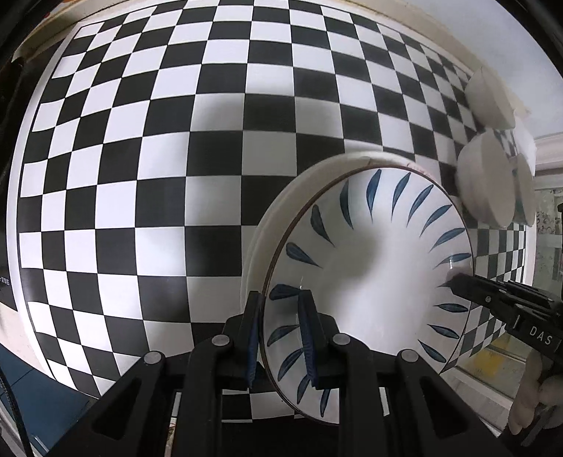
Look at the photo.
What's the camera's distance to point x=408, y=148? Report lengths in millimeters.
210 mm
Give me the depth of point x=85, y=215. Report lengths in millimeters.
151 mm
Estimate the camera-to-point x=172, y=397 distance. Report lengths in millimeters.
58 mm
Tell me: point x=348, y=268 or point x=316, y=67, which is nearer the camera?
Point x=348, y=268
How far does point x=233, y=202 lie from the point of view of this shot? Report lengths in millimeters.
178 mm
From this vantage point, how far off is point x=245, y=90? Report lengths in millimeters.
181 mm
